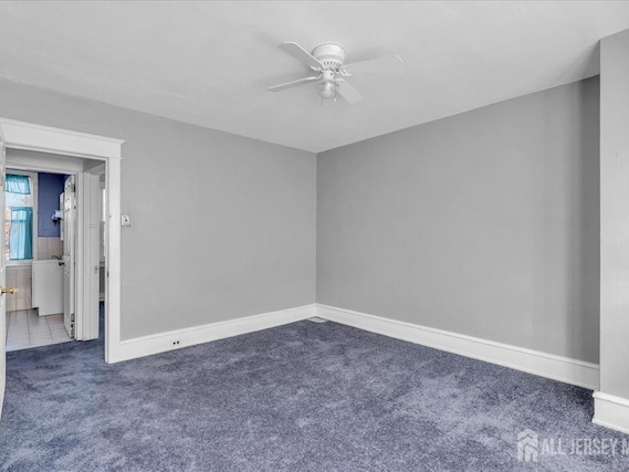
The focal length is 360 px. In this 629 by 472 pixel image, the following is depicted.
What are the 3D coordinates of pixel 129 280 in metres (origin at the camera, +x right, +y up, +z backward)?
(-1.87, -0.45, -3.67)

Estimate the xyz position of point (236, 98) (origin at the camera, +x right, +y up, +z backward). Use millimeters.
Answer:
(-739, 1288, -3418)

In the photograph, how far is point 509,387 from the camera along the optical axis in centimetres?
301

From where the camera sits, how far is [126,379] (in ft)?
10.2

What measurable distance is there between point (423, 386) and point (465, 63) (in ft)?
8.44

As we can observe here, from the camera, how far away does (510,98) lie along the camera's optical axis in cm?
346

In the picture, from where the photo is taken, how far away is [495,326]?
3.58 meters

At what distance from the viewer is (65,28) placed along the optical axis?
228 centimetres

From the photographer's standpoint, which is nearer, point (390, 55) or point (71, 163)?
point (390, 55)

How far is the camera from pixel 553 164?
3.21 m

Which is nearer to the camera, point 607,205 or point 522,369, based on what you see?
point 607,205

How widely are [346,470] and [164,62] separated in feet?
9.71

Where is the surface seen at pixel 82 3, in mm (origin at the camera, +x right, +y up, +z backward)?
(-1311, 1310, -2040)

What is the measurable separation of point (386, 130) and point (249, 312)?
283 cm

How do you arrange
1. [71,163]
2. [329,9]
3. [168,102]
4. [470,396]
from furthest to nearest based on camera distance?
[71,163]
[168,102]
[470,396]
[329,9]

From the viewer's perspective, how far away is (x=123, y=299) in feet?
11.9

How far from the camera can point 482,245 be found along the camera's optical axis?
3696 millimetres

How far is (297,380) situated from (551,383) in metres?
2.12

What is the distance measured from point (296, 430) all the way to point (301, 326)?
8.36 ft

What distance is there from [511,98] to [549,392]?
2.58 m

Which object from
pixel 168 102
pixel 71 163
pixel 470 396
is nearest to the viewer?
pixel 470 396

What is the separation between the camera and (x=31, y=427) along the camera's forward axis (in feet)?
7.67

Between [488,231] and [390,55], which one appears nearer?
[390,55]
